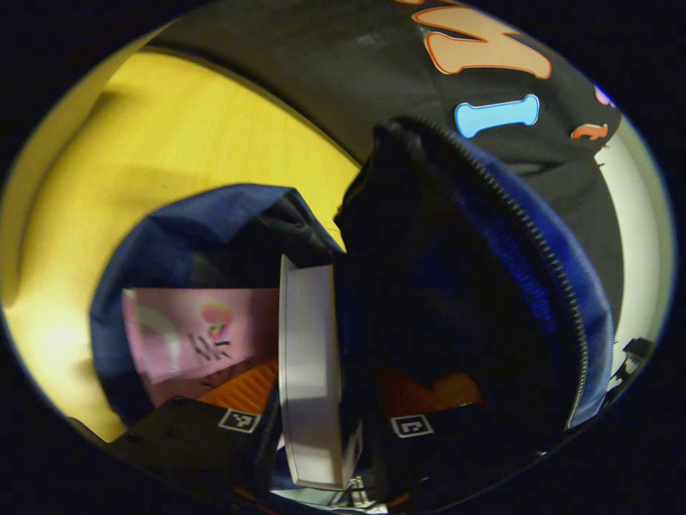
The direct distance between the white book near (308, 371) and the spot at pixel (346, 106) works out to 49.5 centimetres.
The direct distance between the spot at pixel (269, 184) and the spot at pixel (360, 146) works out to 36.7 centimetres.
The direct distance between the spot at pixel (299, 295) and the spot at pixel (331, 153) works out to 49.0 centimetres.
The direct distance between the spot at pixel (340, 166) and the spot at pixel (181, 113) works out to 40.5 centimetres.
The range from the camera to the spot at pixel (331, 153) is 49.8 centimetres.
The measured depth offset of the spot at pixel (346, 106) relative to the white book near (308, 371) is 28.3 centimetres.
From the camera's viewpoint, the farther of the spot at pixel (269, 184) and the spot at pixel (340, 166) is the spot at pixel (340, 166).
